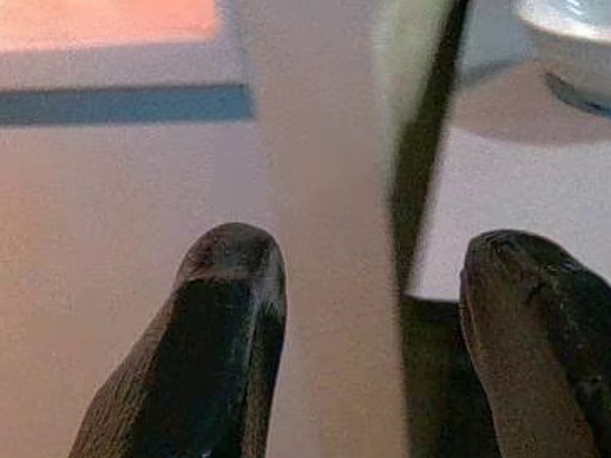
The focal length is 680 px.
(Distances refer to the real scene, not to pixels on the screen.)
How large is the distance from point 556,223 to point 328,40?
17.0 centimetres

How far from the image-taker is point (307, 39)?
404mm

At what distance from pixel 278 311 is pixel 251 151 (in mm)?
387

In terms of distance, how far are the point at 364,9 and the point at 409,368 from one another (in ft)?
1.00

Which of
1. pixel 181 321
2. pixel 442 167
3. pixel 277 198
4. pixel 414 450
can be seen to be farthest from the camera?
pixel 414 450

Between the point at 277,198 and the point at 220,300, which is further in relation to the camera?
the point at 277,198

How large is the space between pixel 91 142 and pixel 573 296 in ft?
1.58

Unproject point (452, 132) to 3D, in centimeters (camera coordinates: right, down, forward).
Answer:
(9.3, -6.1, 42.5)

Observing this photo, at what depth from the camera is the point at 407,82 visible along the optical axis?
49.6 cm

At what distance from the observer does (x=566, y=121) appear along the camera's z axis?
418 mm

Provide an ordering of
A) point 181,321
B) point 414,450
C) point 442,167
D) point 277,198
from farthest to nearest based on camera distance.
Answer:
point 414,450 → point 277,198 → point 442,167 → point 181,321

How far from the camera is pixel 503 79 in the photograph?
485mm

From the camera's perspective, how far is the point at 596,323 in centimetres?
6.9

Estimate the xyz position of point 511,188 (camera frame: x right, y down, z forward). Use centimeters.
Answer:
(11.1, -2.2, 36.3)

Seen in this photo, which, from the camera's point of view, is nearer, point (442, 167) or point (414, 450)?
point (442, 167)

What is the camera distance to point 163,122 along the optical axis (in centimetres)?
47.9

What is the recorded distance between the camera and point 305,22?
15.67 inches

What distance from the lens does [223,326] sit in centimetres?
7.0

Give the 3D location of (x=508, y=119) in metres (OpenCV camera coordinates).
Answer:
(0.130, -0.071, 0.431)

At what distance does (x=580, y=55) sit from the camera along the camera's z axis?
386 mm

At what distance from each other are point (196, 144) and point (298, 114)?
0.283ft

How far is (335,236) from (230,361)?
1.385ft

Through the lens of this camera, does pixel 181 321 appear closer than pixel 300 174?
Yes
